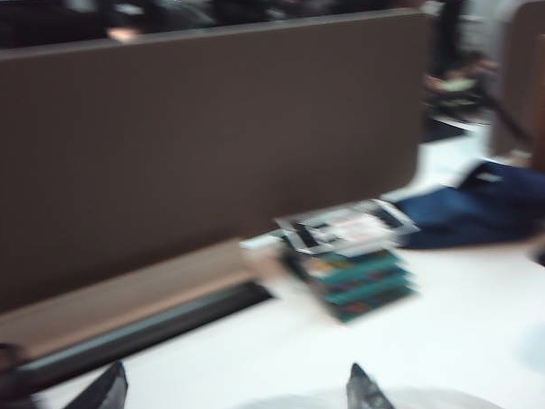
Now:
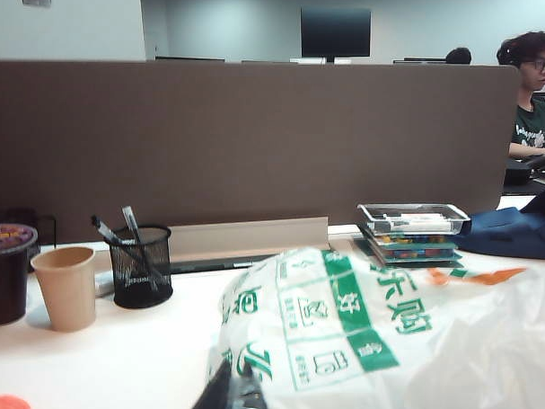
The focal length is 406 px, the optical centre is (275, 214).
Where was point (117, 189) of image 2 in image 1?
out of view
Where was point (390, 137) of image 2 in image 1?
[300, 125]
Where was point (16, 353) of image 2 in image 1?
out of view
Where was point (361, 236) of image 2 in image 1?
[282, 250]
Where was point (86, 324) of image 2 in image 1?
out of view
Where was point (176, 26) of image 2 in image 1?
out of view
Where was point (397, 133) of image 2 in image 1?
[308, 118]
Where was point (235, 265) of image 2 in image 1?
[132, 346]
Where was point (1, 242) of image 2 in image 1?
out of view
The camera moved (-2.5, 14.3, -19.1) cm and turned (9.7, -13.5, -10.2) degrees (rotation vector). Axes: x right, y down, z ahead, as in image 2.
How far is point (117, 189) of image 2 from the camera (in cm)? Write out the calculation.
Same point in image 1: out of view, so can't triangulate
Depth ~ 74.3 cm
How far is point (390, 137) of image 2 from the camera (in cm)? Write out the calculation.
Same point in image 1: (300, 125)
Lens distortion: small
Corrected for the turn = (300, 125) rotated by (-9.7, 13.5, 10.2) degrees = (407, 207)
Shift in y = 207 - 137 = 70 px
Pixels from centre = 207 - 214 = -7 px
Depth = (focal length * move down - pixels from centre * move ahead) / shift = (406 * 14.3 - (-7) * (-19.1)) / 70 = (5805.8 - 133.7) / 70 = 5672.1 / 70 = 81.0 cm
